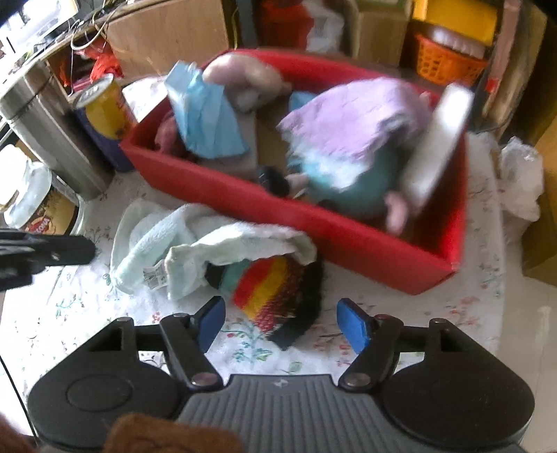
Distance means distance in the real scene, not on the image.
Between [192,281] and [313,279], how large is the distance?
3.36 inches

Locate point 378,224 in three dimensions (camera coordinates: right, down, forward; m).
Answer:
(0.066, -0.012, 0.169)

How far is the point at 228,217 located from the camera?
0.207 metres

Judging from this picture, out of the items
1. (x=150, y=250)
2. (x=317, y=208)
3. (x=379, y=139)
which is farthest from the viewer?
(x=150, y=250)

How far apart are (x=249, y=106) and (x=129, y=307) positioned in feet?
0.751

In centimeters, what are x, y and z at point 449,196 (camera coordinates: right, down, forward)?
(13.0, -3.5, 16.8)

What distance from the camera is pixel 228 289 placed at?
0.178 m

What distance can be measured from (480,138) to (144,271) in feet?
2.143

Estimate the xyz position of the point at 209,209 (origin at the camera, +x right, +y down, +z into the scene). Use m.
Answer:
(-0.058, -0.027, 0.205)

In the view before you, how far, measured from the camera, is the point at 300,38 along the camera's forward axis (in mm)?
499

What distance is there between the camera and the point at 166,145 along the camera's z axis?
0.629 feet

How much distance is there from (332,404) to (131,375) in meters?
0.049

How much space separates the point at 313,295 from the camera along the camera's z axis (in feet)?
0.542

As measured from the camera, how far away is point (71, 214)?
22.0 cm

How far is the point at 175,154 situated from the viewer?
0.651 feet

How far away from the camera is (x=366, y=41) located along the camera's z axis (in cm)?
46.4

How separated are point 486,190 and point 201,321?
0.307 m

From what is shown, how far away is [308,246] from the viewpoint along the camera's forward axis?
0.580 ft

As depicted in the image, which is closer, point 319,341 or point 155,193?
point 319,341

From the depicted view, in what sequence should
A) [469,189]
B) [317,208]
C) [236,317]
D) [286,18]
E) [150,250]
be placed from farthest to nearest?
[286,18] > [469,189] > [236,317] > [150,250] > [317,208]

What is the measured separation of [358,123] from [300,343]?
0.510 ft

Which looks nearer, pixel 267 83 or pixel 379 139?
pixel 379 139

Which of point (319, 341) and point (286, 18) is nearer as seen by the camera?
point (319, 341)
